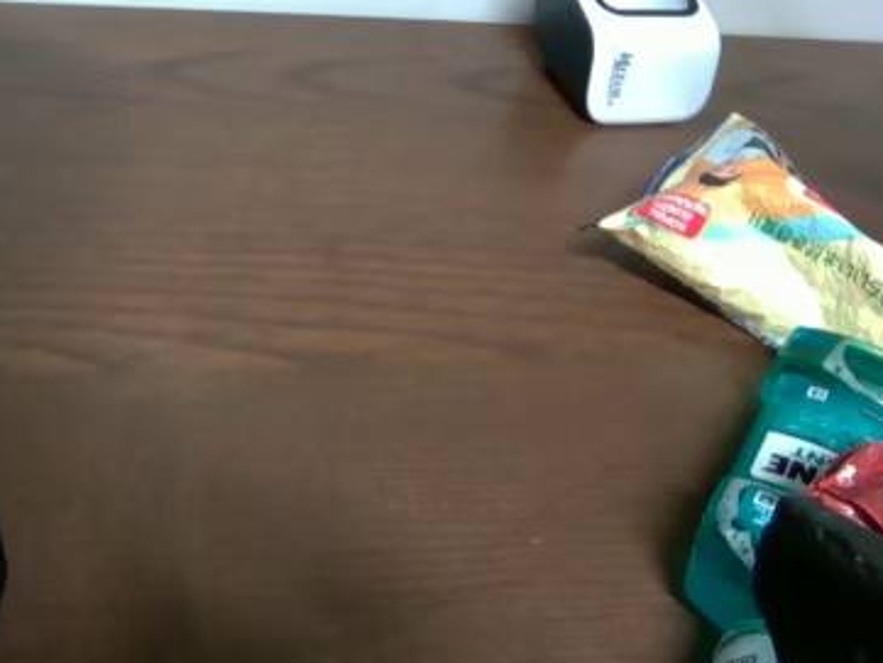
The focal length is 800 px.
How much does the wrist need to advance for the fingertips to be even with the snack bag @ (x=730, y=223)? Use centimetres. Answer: 24.1 centimetres from the fingertips.
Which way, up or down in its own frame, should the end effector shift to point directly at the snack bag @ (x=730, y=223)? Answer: In the tool frame, pointing straight at the snack bag @ (x=730, y=223) requires the gripper to move down.
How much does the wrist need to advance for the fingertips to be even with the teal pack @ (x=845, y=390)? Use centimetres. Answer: 16.1 centimetres from the fingertips.
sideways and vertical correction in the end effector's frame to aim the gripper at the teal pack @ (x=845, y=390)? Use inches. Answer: It's 6.6 inches to the right and 3.7 inches down.
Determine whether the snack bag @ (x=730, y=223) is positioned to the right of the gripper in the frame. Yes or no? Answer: Yes.
